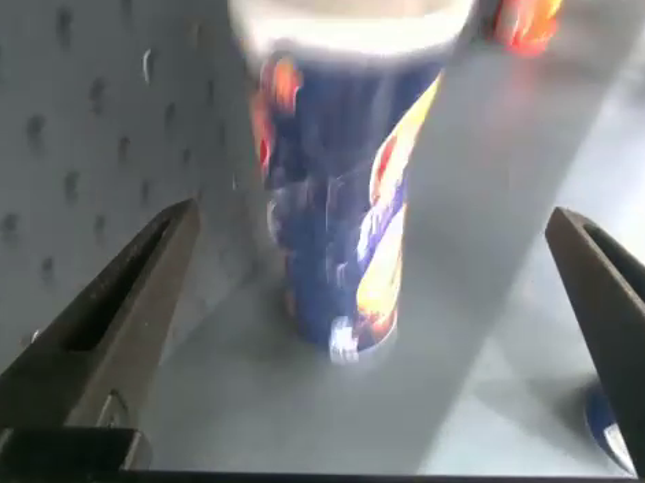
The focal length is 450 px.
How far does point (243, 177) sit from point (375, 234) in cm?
9.5

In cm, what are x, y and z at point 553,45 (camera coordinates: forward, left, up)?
(51.7, -27.3, 23.1)

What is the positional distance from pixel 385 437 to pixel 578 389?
0.402ft

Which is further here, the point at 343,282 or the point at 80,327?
the point at 343,282

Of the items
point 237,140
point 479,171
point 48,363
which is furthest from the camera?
point 479,171

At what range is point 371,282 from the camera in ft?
0.734

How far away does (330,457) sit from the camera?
233 mm

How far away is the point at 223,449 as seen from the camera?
0.236 meters

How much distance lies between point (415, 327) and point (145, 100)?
201 mm

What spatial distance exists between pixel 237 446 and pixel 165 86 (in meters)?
0.181

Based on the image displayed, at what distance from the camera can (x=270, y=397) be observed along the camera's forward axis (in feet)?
0.835

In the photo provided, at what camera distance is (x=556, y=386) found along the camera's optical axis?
0.859 ft

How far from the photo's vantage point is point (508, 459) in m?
0.236

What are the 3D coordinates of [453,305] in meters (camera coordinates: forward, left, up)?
(0.296, -0.088, -0.043)

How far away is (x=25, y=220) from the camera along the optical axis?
0.535 feet

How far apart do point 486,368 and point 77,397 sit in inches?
9.73

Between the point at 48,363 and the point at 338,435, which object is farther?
the point at 338,435

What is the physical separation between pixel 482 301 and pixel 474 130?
0.617ft

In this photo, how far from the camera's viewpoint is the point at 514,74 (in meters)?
0.476

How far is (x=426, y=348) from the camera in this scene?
0.276m

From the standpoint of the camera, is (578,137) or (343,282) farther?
(578,137)

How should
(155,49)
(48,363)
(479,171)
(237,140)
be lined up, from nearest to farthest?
(48,363) < (155,49) < (237,140) < (479,171)

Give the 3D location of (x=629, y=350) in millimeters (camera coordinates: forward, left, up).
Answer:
(89, -63, -22)
